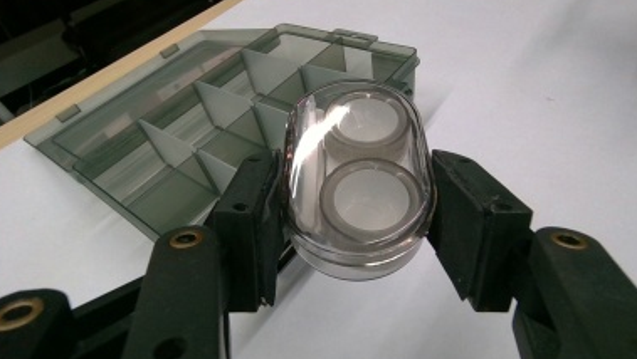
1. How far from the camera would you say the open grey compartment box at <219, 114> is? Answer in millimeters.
275
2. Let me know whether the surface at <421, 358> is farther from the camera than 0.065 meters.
Yes.
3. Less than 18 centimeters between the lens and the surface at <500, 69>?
No.
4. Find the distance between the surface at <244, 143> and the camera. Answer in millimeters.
239
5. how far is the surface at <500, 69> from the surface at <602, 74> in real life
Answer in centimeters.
7.0
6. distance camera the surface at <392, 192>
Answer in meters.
0.086
